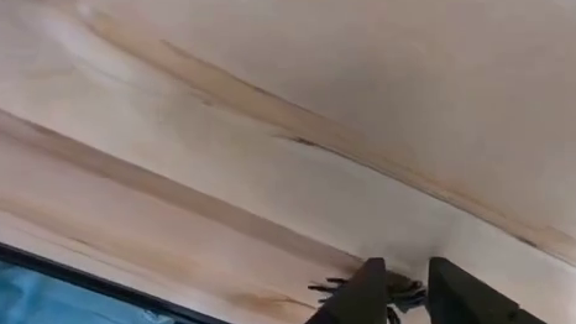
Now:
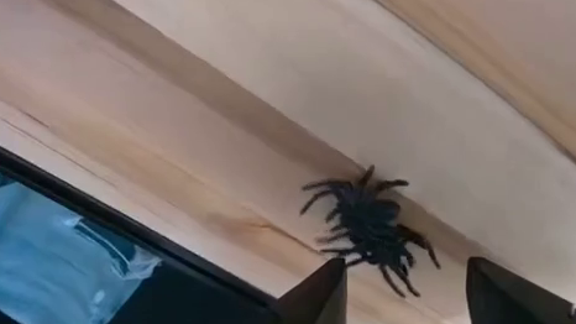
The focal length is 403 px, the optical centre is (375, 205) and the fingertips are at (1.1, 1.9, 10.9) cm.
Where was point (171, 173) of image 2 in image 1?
[195, 268]
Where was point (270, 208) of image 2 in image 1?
[289, 289]
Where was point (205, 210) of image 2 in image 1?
[231, 292]
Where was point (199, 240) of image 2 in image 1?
[226, 311]
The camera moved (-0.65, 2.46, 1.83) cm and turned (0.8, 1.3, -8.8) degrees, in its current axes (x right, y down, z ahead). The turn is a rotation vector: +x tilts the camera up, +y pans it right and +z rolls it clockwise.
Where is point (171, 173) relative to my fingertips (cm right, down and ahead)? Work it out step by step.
Same point in image 1: (195, 268)
Lens distortion: small
With the camera's turn undone = (195, 268) rotated by (-0.8, -1.3, 8.8) degrees = (176, 245)
Parallax in y = 245 - 173 = 72 px
Pixels from centre = 245 - 205 = 40 px
Depth = (focal length * move down - pixels from centre * move ahead) / parallax = (403 * 2.46 - 40 * 1.83) / 72 = (991.38 - 73.2) / 72 = 918.18 / 72 = 12.8 cm
Right of the camera = (x - centre x) * depth / focal length = (171 - 375) * 12.8 / 403 = -6.5 cm
Down from the camera = (y - centre y) * depth / focal length = (173 - 205) * 12.8 / 403 = -1.0 cm
From the fingertips = (right, down, depth) - fingertips = (-6.5, -1.0, 12.8) - (1.1, 1.9, 10.9) = (-7.6, -2.9, 1.9) cm
Between the fingers? no
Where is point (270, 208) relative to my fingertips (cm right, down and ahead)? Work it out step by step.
Same point in image 1: (289, 289)
Lens distortion: small
With the camera's turn undone = (289, 289) rotated by (-0.8, -1.3, 8.8) degrees = (267, 280)
Parallax in y = 280 - 208 = 72 px
Pixels from centre = 280 - 205 = 75 px
Depth = (focal length * move down - pixels from centre * move ahead) / parallax = (403 * 2.46 - 75 * 1.83) / 72 = (991.38 - 137.25) / 72 = 854.13 / 72 = 11.9 cm
Right of the camera = (x - centre x) * depth / focal length = (270 - 375) * 11.9 / 403 = -3.1 cm
Down from the camera = (y - centre y) * depth / focal length = (208 - 205) * 11.9 / 403 = 0.1 cm
From the fingertips = (right, down, depth) - fingertips = (-3.1, 0.1, 11.9) - (1.1, 1.9, 10.9) = (-4.2, -1.8, 1.0) cm
Between the fingers? no
